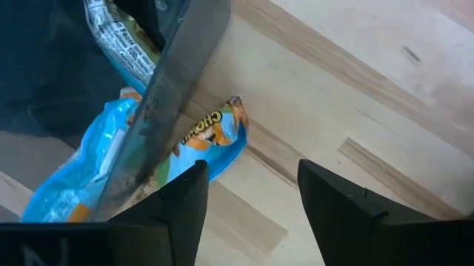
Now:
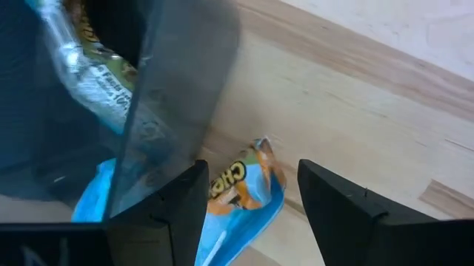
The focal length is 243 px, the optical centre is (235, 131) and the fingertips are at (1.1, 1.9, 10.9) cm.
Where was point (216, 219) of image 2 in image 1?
[195, 152]
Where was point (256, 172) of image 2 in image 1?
[229, 118]
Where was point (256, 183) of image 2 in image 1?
[228, 126]
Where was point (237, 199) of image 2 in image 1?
[213, 137]
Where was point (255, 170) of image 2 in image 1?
[228, 117]
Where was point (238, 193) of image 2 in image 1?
[214, 132]
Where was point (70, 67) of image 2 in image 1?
[96, 20]
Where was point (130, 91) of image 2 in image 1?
[140, 46]
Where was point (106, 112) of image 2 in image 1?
[119, 60]
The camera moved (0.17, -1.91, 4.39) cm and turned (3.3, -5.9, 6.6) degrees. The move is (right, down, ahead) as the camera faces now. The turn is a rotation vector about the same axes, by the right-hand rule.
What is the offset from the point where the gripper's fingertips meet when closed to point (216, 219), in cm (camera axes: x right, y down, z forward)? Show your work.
Same point in image 1: (195, 152)
Lens distortion: small
Corrected for the turn = (195, 152) rotated by (-3.3, 5.9, -6.6) degrees = (224, 169)
Parallax in y = 169 - 219 = -50 px
Pixels from centre = 169 - 131 = 38 px
Depth = (focal length * move down - pixels from centre * move ahead) / parallax = (243 * (-1.91) - 38 * 4.39) / (-50) = (-464.13 - 166.82) / (-50) = -630.95 / (-50) = 12.6 cm
Right of the camera = (x - centre x) * depth / focal length = (216 - 235) * 12.6 / 243 = -1.0 cm
Down from the camera = (y - centre y) * depth / focal length = (219 - 131) * 12.6 / 243 = 4.6 cm
Offset = (right, down, depth) - fingertips = (-1.0, 4.6, 12.6) - (1.1, 1.9, 10.9) = (-2.1, 2.7, 1.7) cm
Would closing now pinch that exact spot? no
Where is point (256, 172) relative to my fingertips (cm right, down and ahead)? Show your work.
Same point in image 1: (229, 118)
Lens distortion: small
Corrected for the turn = (229, 118) rotated by (-3.3, 5.9, -6.6) degrees = (253, 131)
Parallax in y = 131 - 172 = -41 px
Pixels from centre = 131 - 131 = 0 px
Depth = (focal length * move down - pixels from centre * move ahead) / parallax = (243 * (-1.91) - 0 * 4.39) / (-41) = (-464.13 - 0) / (-41) = -464.13 / (-41) = 11.3 cm
Right of the camera = (x - centre x) * depth / focal length = (256 - 235) * 11.3 / 243 = 1.0 cm
Down from the camera = (y - centre y) * depth / focal length = (172 - 131) * 11.3 / 243 = 1.9 cm
Offset = (right, down, depth) - fingertips = (1.0, 1.9, 11.3) - (1.1, 1.9, 10.9) = (-0.1, 0.0, 0.4) cm
Would closing now pinch that exact spot? yes
